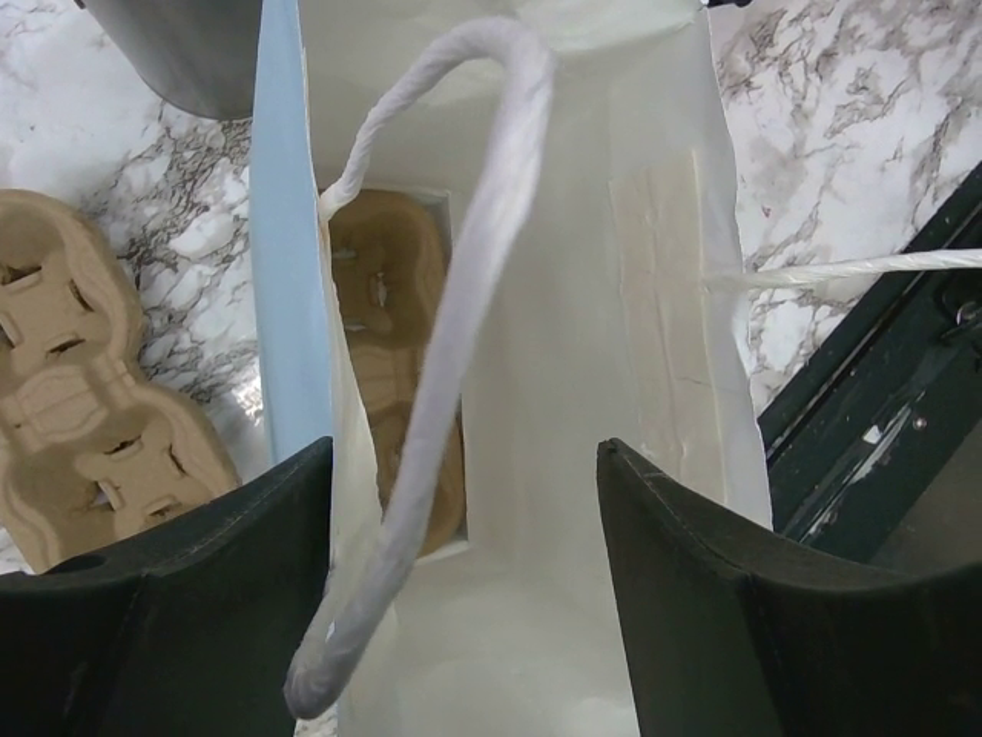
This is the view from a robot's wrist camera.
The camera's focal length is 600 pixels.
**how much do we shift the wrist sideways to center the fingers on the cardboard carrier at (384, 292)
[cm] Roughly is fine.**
Roughly 6 cm left for the cardboard carrier at (384, 292).

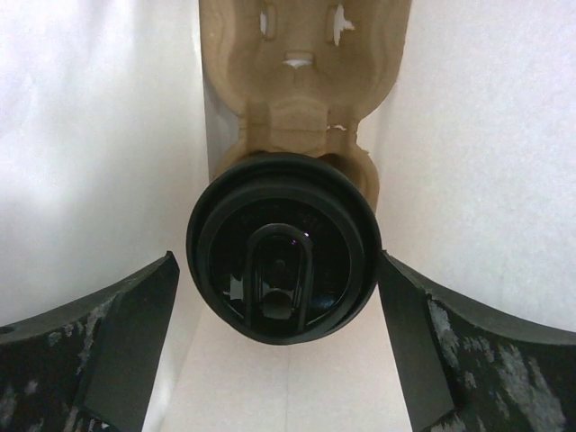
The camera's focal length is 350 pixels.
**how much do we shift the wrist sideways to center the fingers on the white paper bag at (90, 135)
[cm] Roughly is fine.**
Roughly 10 cm left for the white paper bag at (90, 135).

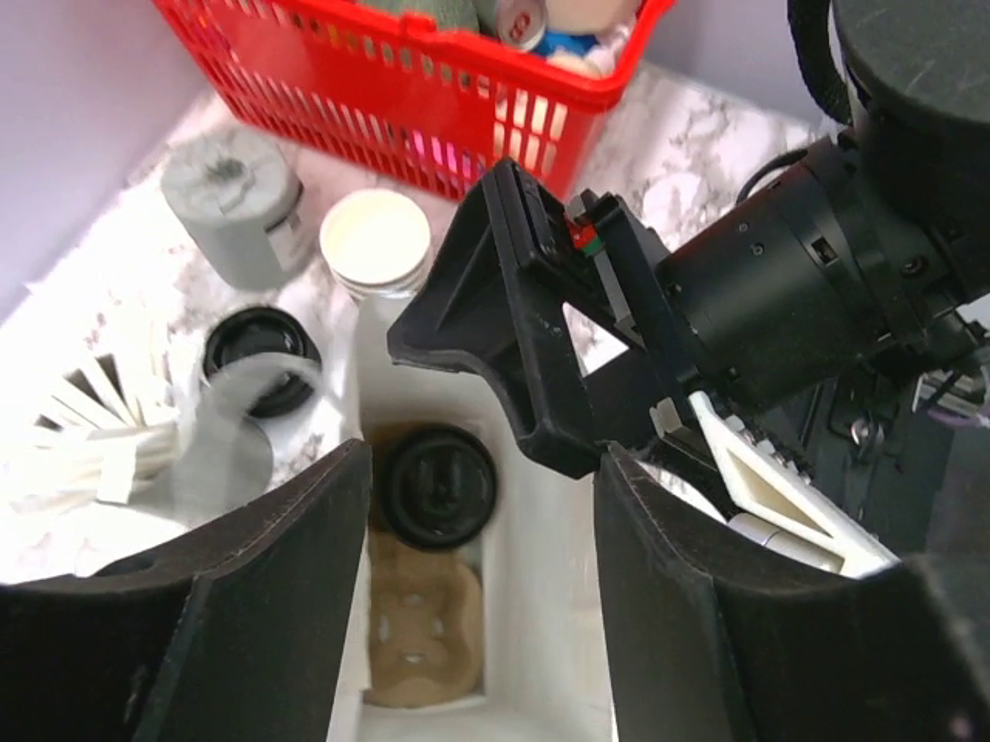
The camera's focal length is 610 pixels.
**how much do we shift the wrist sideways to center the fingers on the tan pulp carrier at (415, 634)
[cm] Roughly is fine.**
Roughly 6 cm left for the tan pulp carrier at (415, 634).

